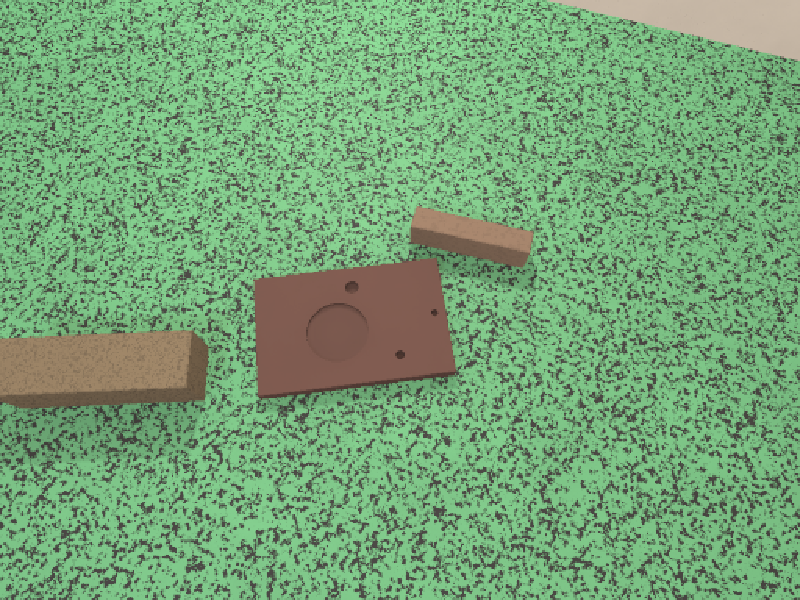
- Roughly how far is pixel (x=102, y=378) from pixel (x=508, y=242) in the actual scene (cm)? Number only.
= 30.3
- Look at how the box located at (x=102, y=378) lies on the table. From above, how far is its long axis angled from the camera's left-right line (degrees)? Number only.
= 3
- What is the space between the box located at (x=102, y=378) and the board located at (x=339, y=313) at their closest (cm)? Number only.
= 3.7
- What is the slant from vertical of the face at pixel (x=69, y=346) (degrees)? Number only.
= 90
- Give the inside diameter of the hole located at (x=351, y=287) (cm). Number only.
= 1.0
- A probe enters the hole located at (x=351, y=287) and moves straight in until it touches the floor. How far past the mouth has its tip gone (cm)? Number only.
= 0.6
